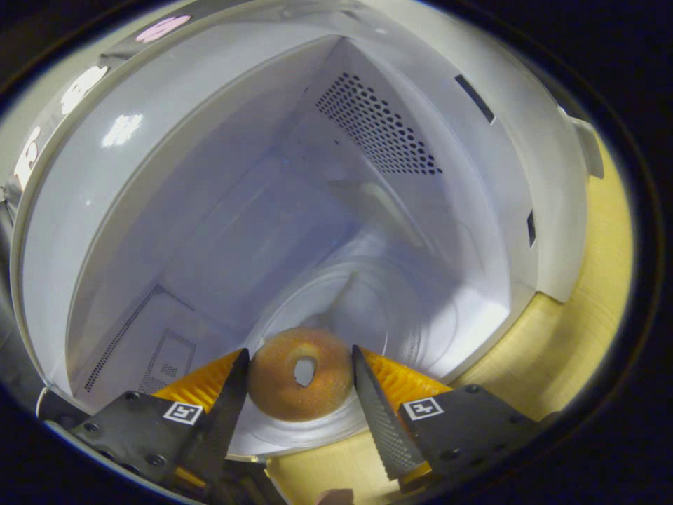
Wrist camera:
How far back is the spot at (x=382, y=262) relative to the spot at (x=463, y=325), as seen by the camera (centimeters)? Tell me briefly.
=> The spot at (x=382, y=262) is 10.2cm farther back.
Could you estimate how far the spot at (x=456, y=251) is from the camera (centimeters)? Tell me briefly.
=> Its depth is about 13.3cm.
the depth at the spot at (x=424, y=362) (centimeters)? Tell me briefly.
=> Maybe 13.5cm.
Find the distance between the spot at (x=390, y=387) and the camera. Measure in centimeters. Tell me briefly.
=> It's roughly 8.3cm from the lens.
What distance separates the spot at (x=282, y=413) from the camera (centimeters)? Tell me briefly.
=> Looks like 8.7cm.
How far back from the lens is the spot at (x=238, y=395) (centimeters)? Tell me briefly.
=> I'd estimate 8.7cm.
